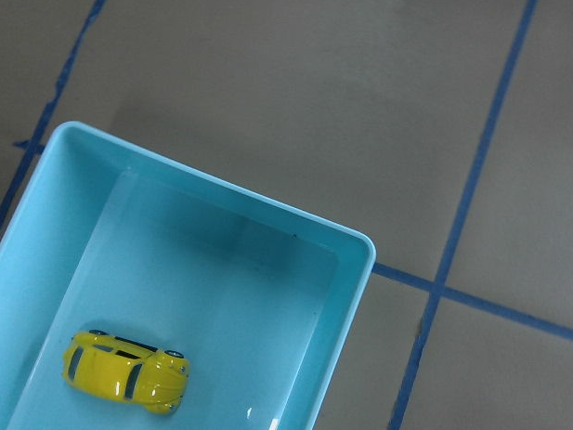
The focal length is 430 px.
The z-distance from the camera to the point at 57,47 is 427 mm.
The actual distance between the point at 97,282 and the point at 224,91 is close to 216 mm.
As the crow flies, the point at 284,135 to the point at 235,296 is 159 mm.
The image puts the point at 449,79 at a depth of 419 mm.
In camera coordinates, the point at 235,296 has a depth of 391 mm.
The estimated depth of the point at 97,282 from the camera is 396 mm.
From where the picture was taken, the point at 284,135 is about 413 mm away.
Seen from the camera, the point at 224,91 lies at a depth of 420 mm.
